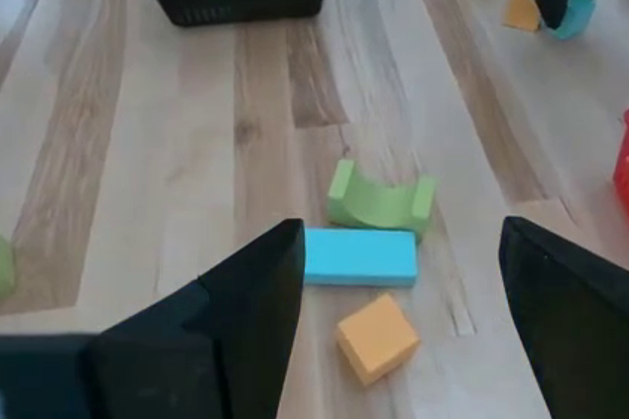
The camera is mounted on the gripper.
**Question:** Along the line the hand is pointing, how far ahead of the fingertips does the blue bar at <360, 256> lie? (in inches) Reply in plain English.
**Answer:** The axial distance from the jaws to the blue bar at <360, 256> is 5.4 in.

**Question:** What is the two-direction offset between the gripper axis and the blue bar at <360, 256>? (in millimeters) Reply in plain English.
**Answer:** The in-plane displacement from the gripper axis to the blue bar at <360, 256> amounts to 11 mm left and 90 mm down.

